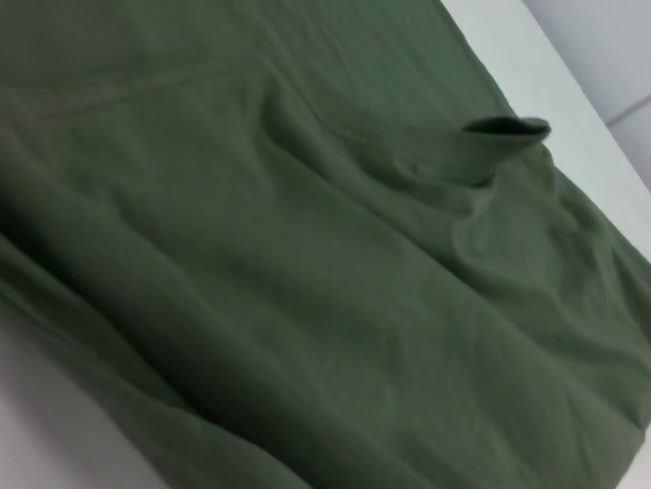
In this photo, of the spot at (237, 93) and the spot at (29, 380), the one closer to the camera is the spot at (29, 380).
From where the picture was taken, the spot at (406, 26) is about 0.527 m away.
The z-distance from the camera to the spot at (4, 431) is 0.169 m.
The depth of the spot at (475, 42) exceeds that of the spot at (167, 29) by 0.350 m.
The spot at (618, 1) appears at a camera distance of 0.917 m.
